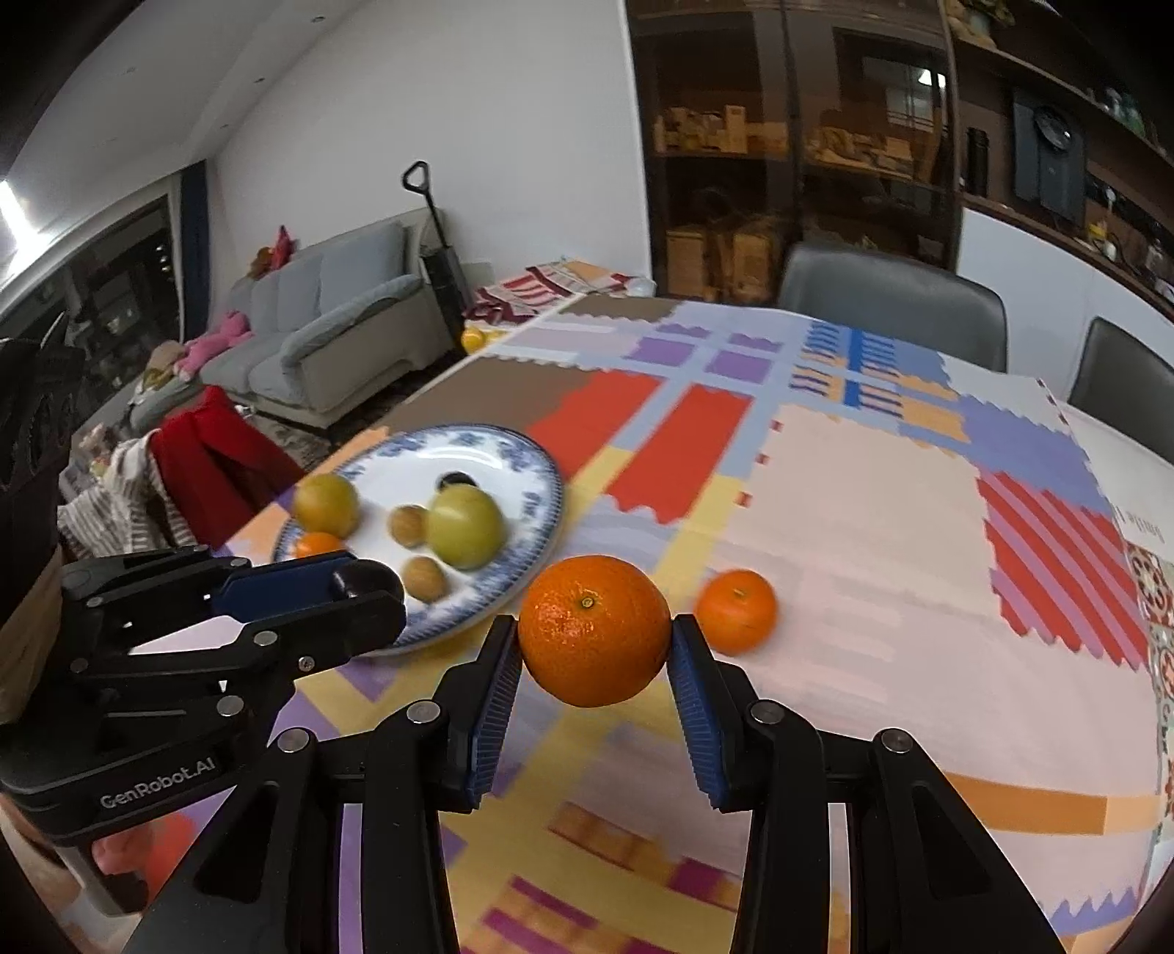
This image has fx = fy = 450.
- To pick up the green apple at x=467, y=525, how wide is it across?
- Something like 0.048 meters.
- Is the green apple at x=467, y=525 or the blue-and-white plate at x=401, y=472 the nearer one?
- The nearer one is the green apple.
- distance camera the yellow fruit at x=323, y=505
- 0.265 meters.
